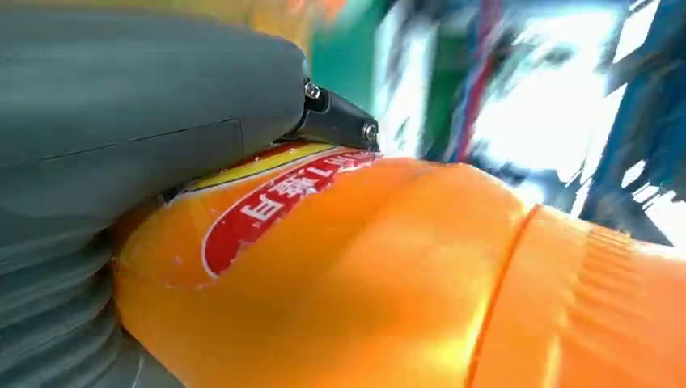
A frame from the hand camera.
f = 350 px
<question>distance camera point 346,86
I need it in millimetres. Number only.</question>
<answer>616</answer>
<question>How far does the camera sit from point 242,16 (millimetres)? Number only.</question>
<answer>369</answer>
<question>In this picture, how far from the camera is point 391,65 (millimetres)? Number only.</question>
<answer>788</answer>
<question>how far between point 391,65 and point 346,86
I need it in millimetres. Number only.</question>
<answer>223</answer>
